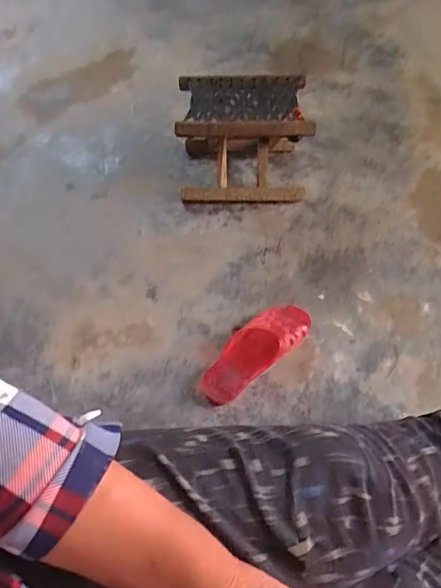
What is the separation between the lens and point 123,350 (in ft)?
2.795

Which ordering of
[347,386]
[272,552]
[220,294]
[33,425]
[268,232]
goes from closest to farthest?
[33,425], [272,552], [347,386], [220,294], [268,232]

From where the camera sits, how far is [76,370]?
827 millimetres

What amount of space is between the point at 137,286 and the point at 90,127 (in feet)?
1.732

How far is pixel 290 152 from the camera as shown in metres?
1.163

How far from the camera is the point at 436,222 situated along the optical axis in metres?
0.999

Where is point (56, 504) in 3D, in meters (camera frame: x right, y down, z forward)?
(-0.091, 0.116, 0.259)

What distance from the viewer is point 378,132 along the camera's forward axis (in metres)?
1.201

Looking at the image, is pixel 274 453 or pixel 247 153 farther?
pixel 247 153

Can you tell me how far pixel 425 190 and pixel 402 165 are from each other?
9.8 centimetres

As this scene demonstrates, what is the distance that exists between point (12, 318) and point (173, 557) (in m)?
0.761

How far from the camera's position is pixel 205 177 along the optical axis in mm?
1095

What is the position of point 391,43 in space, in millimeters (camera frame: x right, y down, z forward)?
(507, -742, 1390)

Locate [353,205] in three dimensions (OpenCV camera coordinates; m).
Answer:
(0.293, -0.196, 1.037)

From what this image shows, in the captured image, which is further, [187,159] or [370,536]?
[187,159]

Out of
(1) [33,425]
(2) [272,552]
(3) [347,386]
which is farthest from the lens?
(3) [347,386]

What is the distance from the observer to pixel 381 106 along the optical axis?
1.264 meters

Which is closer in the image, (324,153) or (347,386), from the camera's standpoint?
(347,386)

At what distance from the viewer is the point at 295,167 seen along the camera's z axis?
1.130 m

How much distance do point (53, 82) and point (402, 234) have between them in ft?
3.578

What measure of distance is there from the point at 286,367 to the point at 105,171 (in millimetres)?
698

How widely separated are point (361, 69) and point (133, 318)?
3.383 feet

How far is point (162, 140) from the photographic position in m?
1.183
